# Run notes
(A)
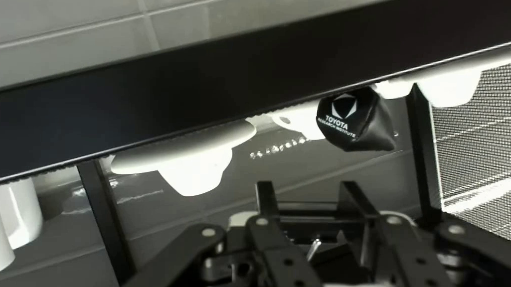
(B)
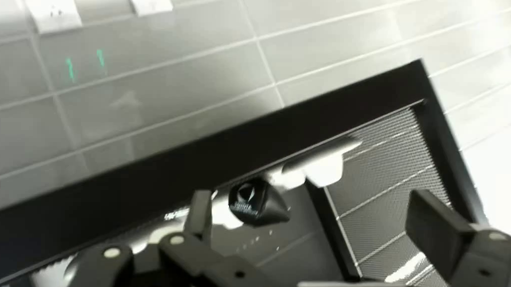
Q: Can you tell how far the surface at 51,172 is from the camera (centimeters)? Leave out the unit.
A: 36.1
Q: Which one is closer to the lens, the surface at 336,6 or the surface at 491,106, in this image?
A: surface at 336,6
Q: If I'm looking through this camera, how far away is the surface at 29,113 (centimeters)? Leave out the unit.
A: 36.3
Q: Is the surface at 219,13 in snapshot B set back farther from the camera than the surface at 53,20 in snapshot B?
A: yes
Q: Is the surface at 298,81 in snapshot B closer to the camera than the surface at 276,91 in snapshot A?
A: no
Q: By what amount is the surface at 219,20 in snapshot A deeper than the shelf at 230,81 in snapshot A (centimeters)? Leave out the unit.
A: 30.5
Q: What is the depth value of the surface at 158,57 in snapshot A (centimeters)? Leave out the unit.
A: 20.7
